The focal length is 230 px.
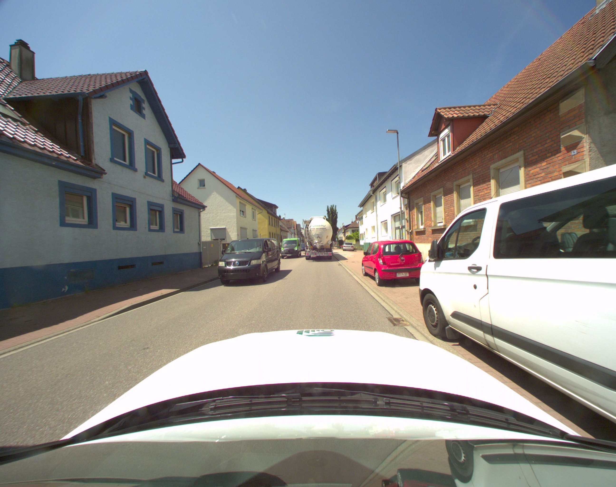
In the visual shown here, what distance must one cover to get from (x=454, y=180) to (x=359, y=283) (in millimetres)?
5808

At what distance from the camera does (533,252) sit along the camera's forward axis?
2.37m

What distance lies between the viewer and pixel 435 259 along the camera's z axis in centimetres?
357

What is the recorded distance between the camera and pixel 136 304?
6.46 meters

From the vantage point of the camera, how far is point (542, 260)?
1841mm

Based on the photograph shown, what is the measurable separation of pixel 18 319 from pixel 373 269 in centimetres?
780

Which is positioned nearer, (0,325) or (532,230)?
(0,325)

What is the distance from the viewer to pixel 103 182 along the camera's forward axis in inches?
356

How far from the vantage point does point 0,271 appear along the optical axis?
1873 mm

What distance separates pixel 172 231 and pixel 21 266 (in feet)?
40.8

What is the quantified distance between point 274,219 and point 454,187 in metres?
36.0

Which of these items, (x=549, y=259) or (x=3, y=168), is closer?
(x=549, y=259)

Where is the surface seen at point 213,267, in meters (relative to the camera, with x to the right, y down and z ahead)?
(-7.16, 1.85, 16.76)

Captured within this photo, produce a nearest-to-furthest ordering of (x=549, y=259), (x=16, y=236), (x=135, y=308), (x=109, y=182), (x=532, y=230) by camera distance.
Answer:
(x=549, y=259) < (x=16, y=236) < (x=532, y=230) < (x=135, y=308) < (x=109, y=182)

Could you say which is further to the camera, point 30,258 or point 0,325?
point 30,258

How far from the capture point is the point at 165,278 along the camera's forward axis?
11.3 m

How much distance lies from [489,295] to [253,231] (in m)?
28.8

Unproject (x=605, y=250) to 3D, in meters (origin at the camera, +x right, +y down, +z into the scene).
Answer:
(1.88, 0.06, 1.48)

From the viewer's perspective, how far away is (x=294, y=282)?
922cm

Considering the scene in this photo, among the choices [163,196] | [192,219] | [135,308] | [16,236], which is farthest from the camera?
[192,219]

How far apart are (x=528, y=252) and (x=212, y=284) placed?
1025cm

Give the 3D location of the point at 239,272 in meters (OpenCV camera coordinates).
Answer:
(-2.96, 1.21, 9.42)

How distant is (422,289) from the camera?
166 inches
